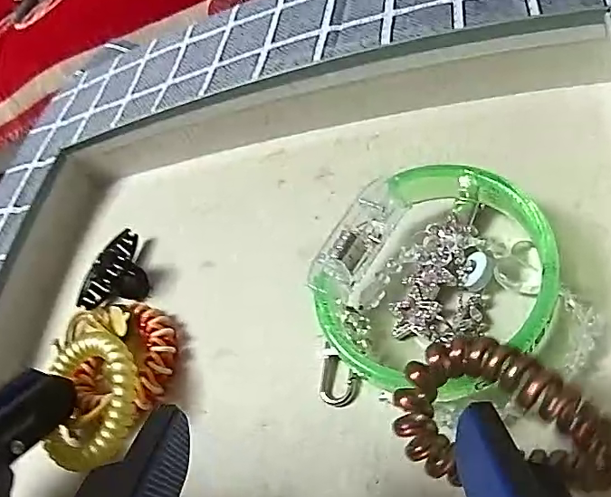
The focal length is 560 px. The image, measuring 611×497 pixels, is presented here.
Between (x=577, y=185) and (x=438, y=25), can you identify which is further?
(x=438, y=25)

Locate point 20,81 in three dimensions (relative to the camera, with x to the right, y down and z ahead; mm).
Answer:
(-682, -404, 1170)

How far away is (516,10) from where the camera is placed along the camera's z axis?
0.247 m

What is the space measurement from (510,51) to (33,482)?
0.890 ft

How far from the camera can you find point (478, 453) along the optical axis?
0.320 feet

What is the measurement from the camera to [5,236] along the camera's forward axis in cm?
35.2

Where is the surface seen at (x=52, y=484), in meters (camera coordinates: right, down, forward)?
(-0.110, 0.100, 0.206)

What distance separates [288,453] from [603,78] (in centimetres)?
18.4

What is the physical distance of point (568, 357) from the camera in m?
0.146

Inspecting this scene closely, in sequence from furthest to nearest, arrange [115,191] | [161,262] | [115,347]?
[115,191]
[161,262]
[115,347]

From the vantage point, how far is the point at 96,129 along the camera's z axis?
377 mm

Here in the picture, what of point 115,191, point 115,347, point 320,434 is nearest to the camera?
point 320,434

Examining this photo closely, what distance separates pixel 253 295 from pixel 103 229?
12.3 centimetres

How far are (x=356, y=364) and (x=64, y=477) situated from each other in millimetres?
141

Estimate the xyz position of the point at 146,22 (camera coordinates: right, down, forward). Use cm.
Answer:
(-30.4, -43.3, 97.3)

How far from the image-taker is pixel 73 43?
1.062m

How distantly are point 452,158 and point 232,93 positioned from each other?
0.344 feet

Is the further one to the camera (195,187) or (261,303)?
(195,187)

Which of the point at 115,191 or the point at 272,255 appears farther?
the point at 115,191

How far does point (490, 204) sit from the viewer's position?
17.8 cm

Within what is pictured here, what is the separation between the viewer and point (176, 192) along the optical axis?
0.905 feet

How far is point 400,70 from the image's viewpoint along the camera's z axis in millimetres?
218

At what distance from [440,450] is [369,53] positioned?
6.08 inches
